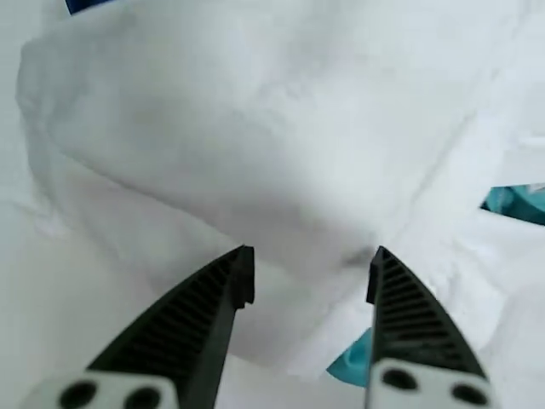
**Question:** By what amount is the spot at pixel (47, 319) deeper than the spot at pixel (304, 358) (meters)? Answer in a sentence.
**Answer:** I'd say 0.088 m.

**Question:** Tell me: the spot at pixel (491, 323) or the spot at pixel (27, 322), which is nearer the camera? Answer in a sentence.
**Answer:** The spot at pixel (491, 323) is nearer.

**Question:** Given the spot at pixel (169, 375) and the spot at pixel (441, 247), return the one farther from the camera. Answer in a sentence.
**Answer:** The spot at pixel (441, 247) is farther.

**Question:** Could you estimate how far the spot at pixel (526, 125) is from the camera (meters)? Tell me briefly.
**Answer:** 0.157 m.

